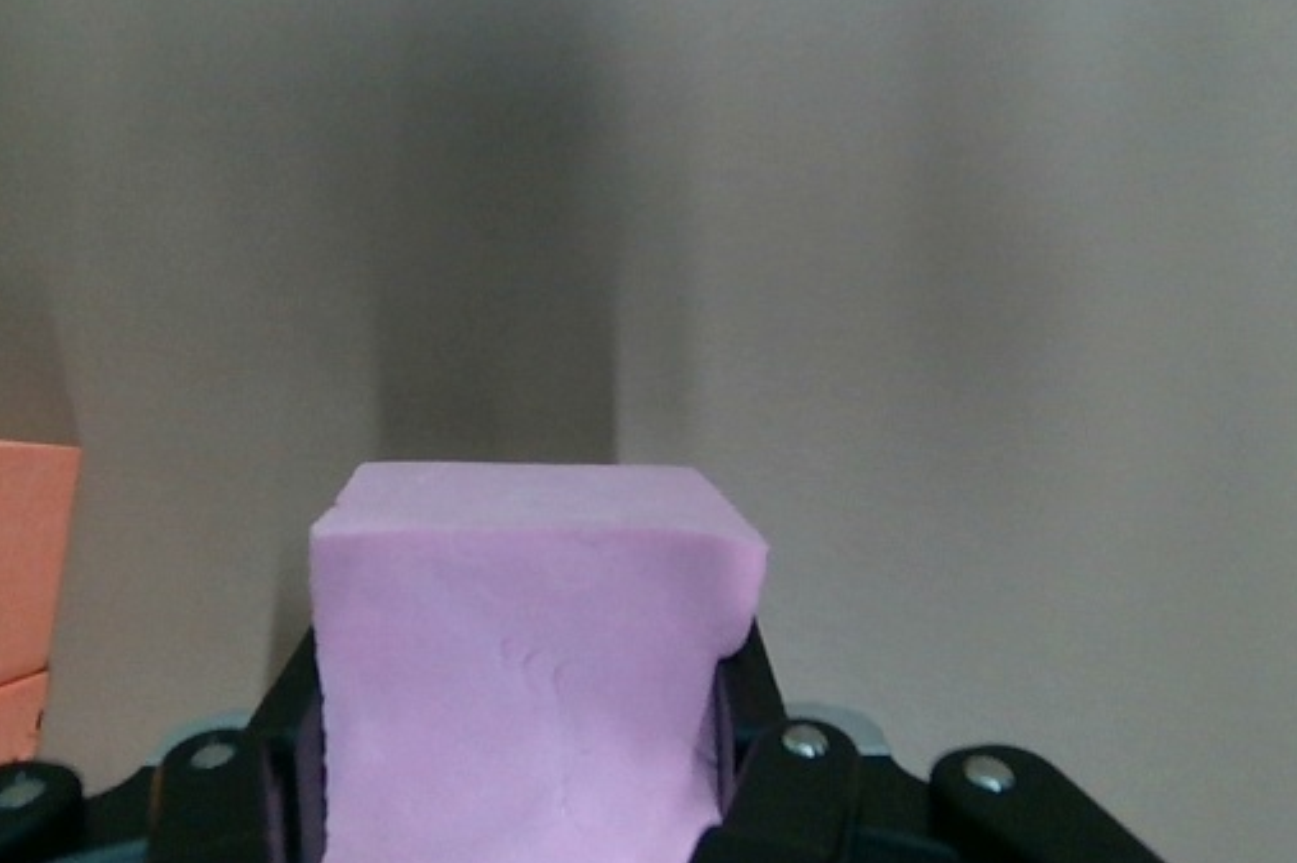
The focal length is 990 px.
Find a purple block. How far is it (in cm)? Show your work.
Location: (529, 619)
Endpoints: (322, 681), (711, 681)
Apparent size = 711 - 322 = 389 px
Actual size ≈ 5.2 cm
Depth = focal length · actual size / apparent size = 990 · 5.2 / 389 = 13.2 cm
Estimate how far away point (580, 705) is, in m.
0.13
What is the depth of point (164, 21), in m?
0.30
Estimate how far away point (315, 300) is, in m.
0.29
